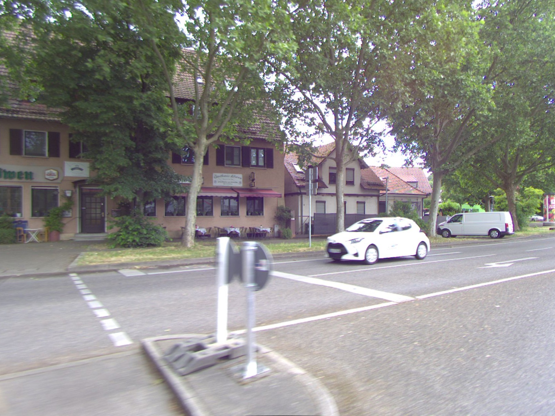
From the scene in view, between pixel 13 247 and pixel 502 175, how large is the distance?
37.3 m

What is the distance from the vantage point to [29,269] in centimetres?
989

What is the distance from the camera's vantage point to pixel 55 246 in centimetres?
1553

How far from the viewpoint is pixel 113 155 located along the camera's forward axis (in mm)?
14664

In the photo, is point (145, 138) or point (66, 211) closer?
point (145, 138)

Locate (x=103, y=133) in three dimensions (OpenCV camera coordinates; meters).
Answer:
(-7.99, -3.30, 15.96)

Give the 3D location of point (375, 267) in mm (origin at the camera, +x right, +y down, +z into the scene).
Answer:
(2751, 1607, 9506)

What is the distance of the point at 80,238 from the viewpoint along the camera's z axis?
19.3 meters

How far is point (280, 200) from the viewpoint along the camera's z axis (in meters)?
24.4

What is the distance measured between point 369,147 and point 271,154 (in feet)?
21.9

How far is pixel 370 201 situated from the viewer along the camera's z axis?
94.1 feet

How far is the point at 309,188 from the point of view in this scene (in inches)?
617

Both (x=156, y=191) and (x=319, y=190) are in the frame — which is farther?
(x=319, y=190)

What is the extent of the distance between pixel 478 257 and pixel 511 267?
2.88m

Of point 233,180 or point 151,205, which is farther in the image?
point 151,205

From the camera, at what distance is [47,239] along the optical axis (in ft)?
61.2

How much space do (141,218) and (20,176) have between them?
7487mm

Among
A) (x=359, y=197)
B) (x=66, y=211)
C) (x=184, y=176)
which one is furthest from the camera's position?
(x=359, y=197)

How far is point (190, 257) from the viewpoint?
38.3 feet

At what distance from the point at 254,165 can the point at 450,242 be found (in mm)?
13109

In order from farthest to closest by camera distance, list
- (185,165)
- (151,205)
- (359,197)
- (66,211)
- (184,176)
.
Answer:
(359,197) → (151,205) → (185,165) → (66,211) → (184,176)

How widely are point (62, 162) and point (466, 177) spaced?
39339 millimetres

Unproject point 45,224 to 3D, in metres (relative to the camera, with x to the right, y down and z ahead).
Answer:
(-12.64, 0.87, 18.88)
